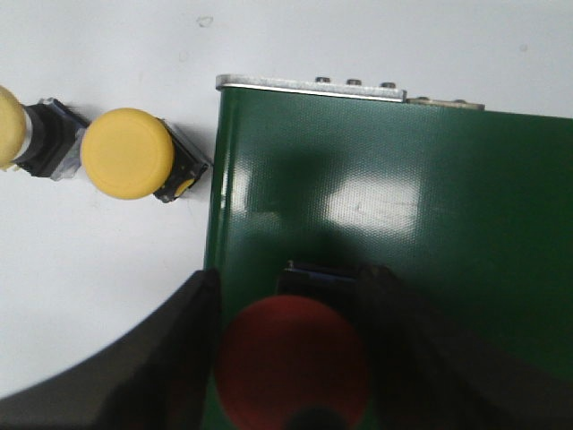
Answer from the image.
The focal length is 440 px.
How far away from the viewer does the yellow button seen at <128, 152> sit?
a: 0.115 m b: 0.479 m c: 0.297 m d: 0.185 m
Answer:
d
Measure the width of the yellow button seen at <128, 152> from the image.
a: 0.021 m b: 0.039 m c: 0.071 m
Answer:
b
